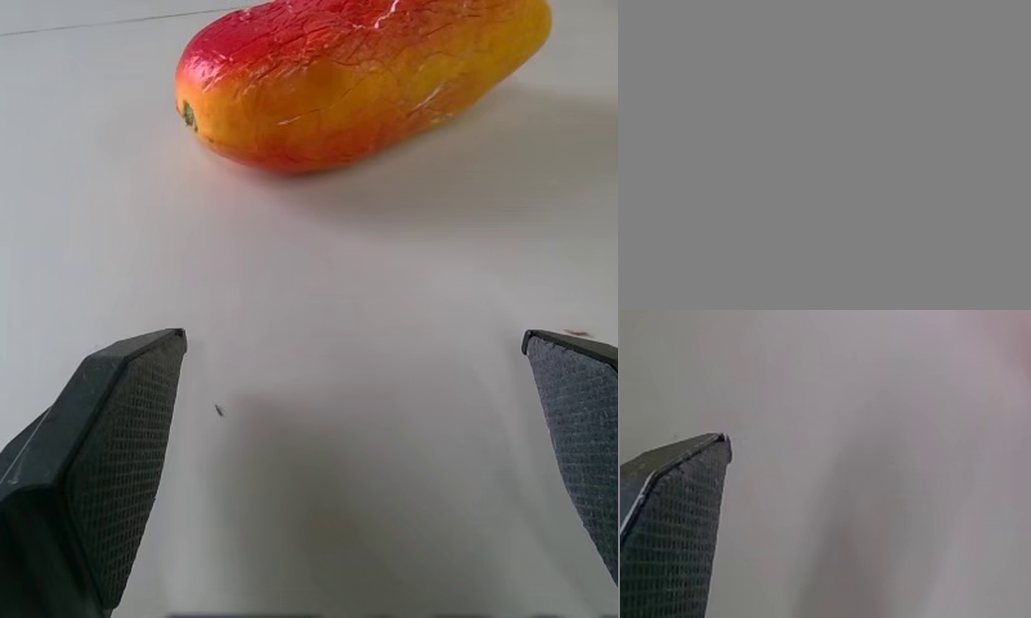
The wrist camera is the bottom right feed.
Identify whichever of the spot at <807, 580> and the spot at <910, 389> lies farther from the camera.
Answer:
the spot at <910, 389>
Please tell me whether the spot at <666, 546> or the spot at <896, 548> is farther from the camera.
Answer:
the spot at <896, 548>
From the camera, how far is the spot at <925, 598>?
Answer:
around 0.136 metres
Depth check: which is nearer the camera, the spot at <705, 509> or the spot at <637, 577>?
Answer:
the spot at <637, 577>
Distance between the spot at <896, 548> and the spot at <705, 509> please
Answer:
around 0.063 metres
